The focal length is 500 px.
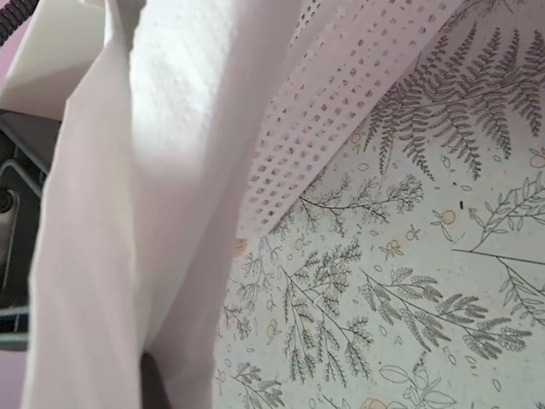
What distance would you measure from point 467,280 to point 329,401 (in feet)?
0.396

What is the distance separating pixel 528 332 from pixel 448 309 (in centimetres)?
4.2

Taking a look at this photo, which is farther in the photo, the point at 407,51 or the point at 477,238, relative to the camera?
the point at 407,51

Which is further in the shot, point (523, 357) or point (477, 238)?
point (477, 238)

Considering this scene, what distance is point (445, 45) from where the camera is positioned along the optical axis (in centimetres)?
38.4

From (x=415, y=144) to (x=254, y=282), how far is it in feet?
0.611

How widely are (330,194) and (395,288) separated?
96 mm

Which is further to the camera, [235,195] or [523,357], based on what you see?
[523,357]

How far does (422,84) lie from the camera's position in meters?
0.392

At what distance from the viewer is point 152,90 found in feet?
0.269

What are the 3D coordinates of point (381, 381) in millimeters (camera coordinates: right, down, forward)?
(57, 95, 357)

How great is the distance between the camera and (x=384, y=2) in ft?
1.116

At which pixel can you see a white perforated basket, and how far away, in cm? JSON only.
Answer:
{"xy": [365, 9], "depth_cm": 33.6}

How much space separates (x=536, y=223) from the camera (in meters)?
0.308

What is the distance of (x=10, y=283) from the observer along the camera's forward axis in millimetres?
140

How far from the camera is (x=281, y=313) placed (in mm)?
448

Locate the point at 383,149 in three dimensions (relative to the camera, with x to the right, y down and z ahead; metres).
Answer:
(0.075, -0.041, 0.405)

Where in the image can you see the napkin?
(113,285)

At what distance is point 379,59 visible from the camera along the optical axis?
0.378 metres
